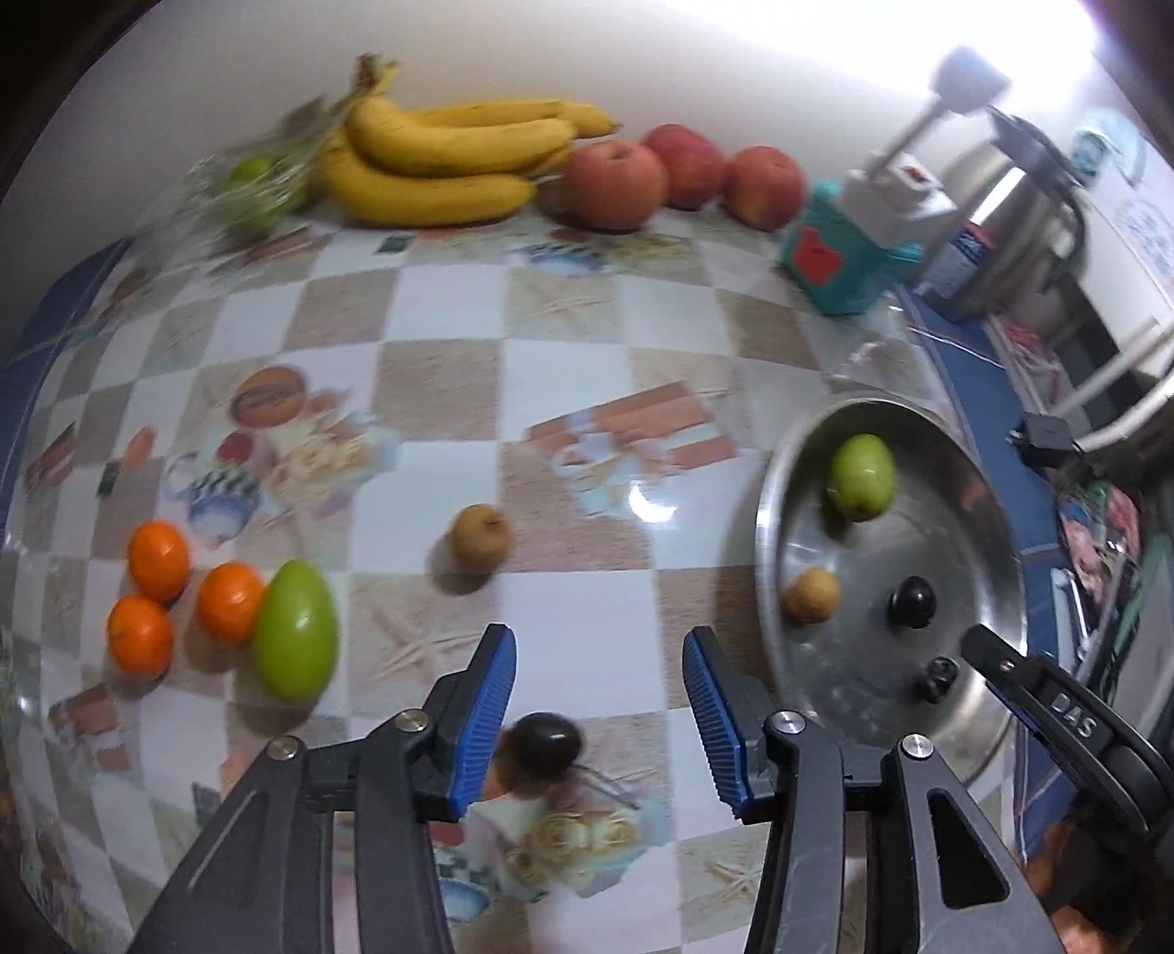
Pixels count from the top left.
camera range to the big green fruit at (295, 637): 12.9cm
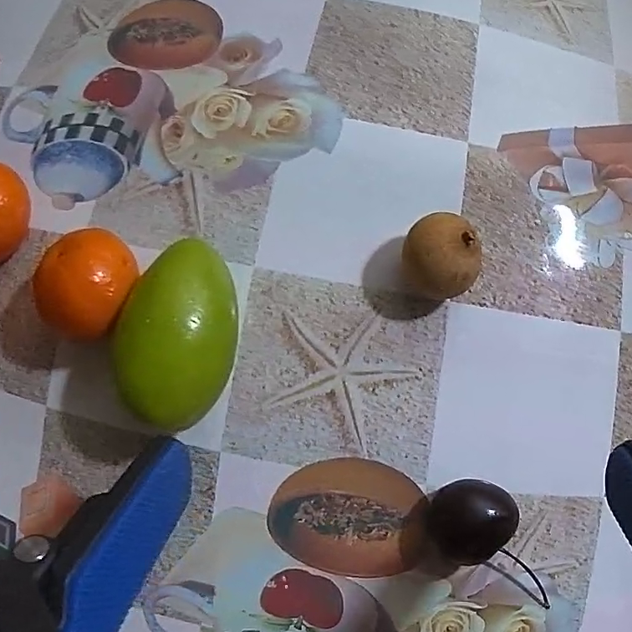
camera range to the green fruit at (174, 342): 12.4cm
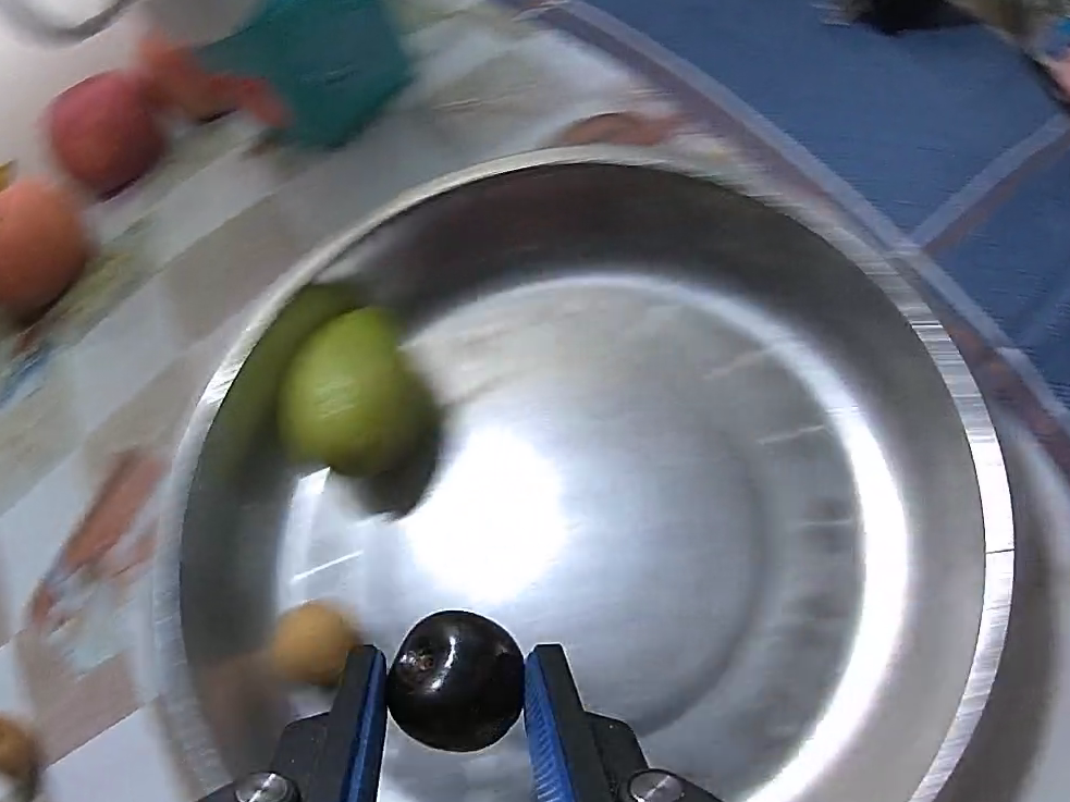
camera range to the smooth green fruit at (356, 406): 18.1cm
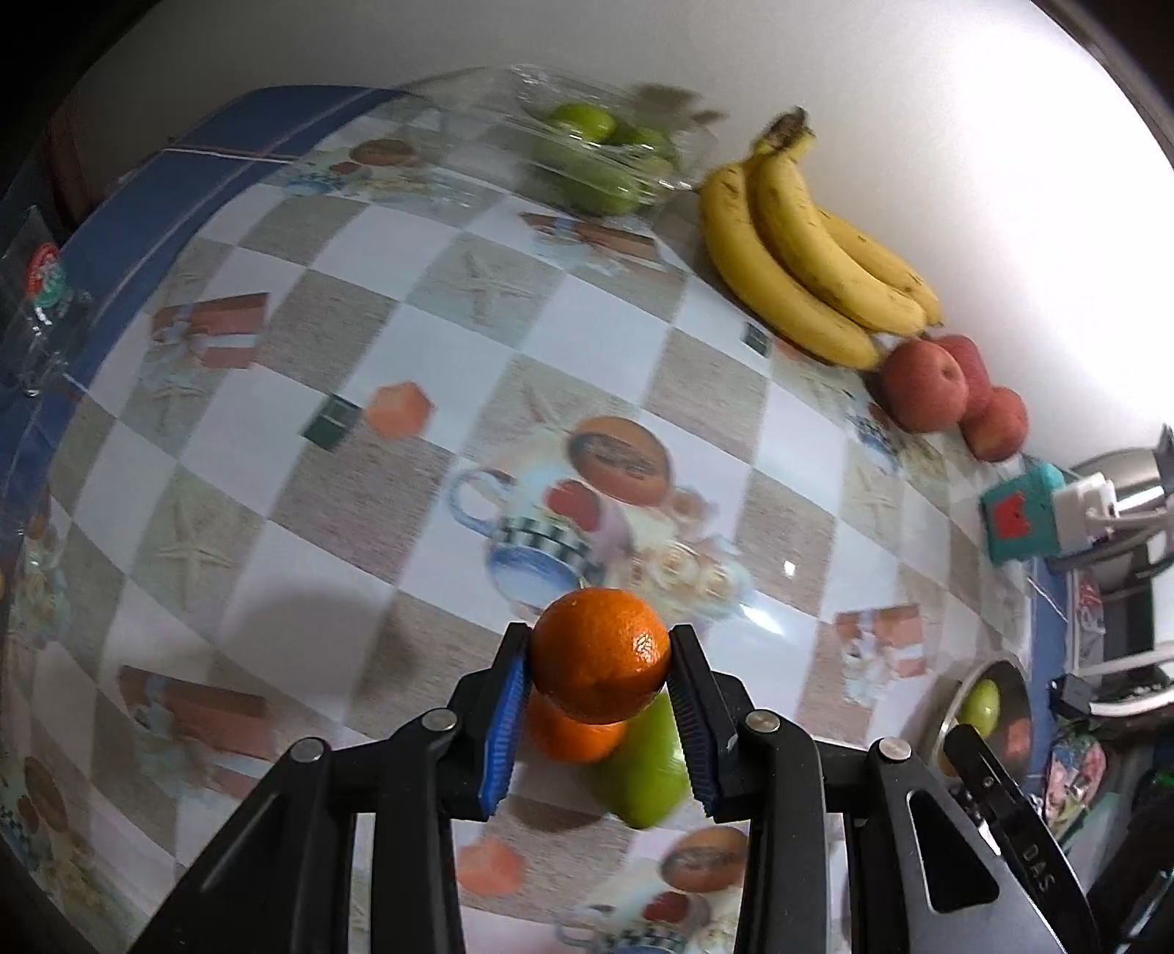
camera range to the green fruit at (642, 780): 13.9cm
